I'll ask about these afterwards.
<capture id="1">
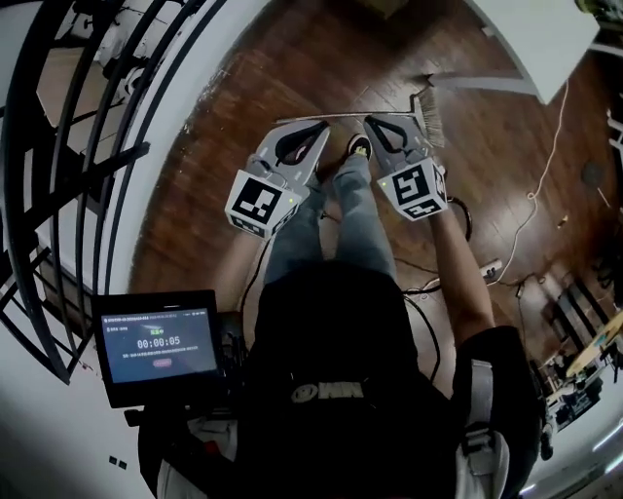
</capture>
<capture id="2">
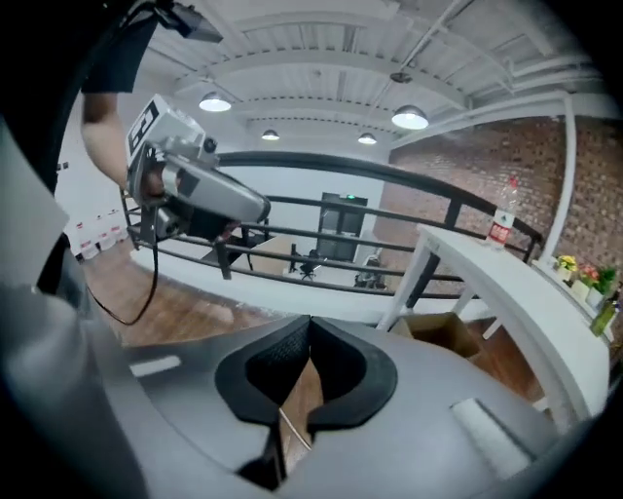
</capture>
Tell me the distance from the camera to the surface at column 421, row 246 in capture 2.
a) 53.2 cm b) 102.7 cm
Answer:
a
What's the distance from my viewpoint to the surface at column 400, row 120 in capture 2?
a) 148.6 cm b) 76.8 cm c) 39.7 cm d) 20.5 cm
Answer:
a
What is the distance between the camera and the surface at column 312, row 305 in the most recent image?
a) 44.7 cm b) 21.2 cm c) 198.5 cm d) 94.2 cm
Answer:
d
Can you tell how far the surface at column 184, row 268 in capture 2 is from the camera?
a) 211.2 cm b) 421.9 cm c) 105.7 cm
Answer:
c
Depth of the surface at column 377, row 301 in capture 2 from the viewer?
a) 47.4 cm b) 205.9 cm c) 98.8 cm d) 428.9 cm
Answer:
c
